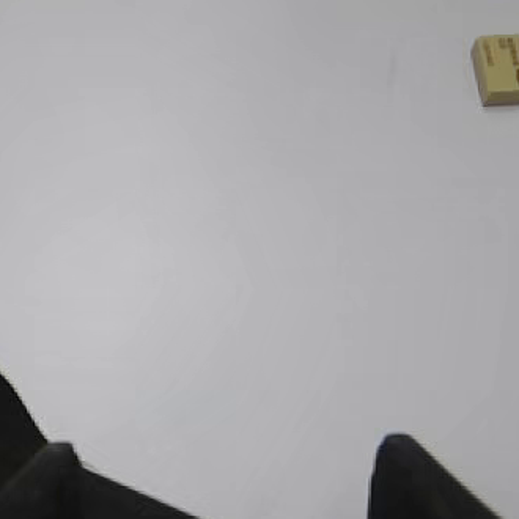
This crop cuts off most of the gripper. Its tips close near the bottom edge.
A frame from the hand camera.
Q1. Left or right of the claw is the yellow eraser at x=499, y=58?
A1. right

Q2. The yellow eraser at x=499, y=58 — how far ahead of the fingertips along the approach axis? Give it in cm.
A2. 28.3

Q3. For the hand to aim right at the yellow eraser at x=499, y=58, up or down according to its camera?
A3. up

